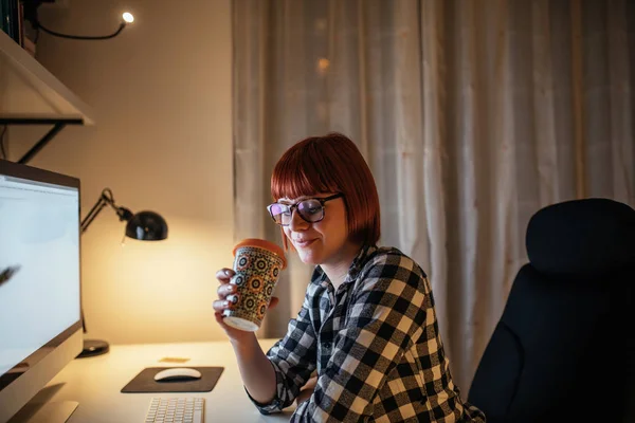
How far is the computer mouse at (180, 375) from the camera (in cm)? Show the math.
Endpoints: (154, 375), (201, 373)
Real size: about 11.6 cm
Apparent size = sqrt((201 - 154)^2 + (375 - 373)^2) = 47 px
Focal length: about 480 px
Depth = focal length * real size / apparent size = 480 * 11.6 / 47 = 118.5 cm
